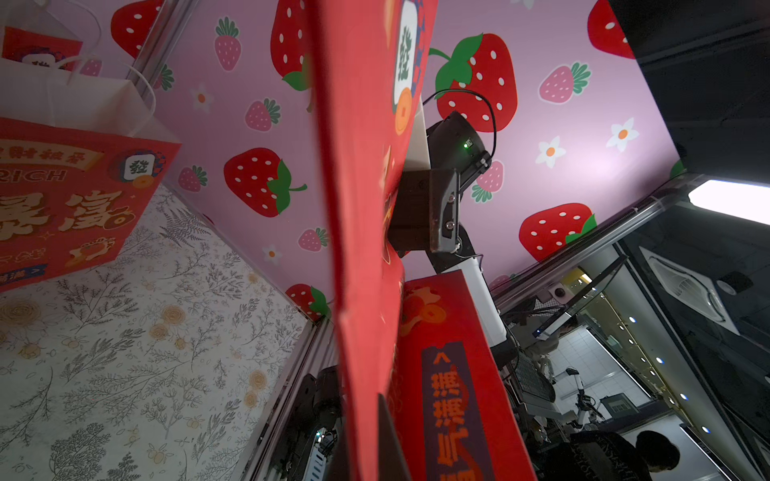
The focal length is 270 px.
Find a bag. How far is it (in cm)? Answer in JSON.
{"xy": [89, 151], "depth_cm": 29.9}
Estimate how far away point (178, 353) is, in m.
0.471
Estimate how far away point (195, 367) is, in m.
0.477
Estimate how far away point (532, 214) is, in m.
0.641
